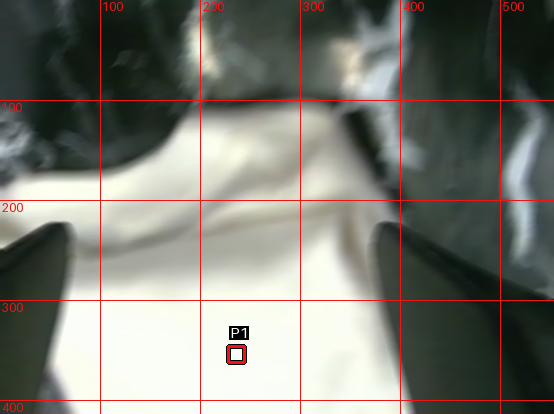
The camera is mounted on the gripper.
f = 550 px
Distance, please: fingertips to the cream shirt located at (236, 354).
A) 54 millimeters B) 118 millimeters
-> B
